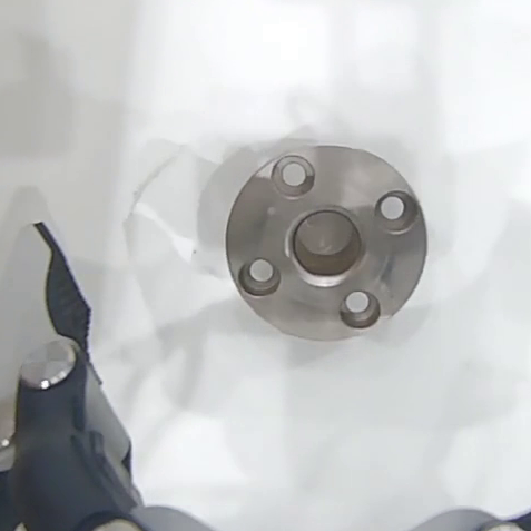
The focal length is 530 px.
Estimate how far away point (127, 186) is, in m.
0.169
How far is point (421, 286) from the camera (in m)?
0.175
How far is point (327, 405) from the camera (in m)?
0.181
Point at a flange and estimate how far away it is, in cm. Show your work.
Position in the image: (328, 239)
Edge pixels: (226, 243), (425, 243)
Span in the image = 425 - 226 = 199 px
Actual span ≈ 5.5 cm
Distance = focal length * actual span / span in the image = 530 * 5.5 / 199 = 14.6 cm
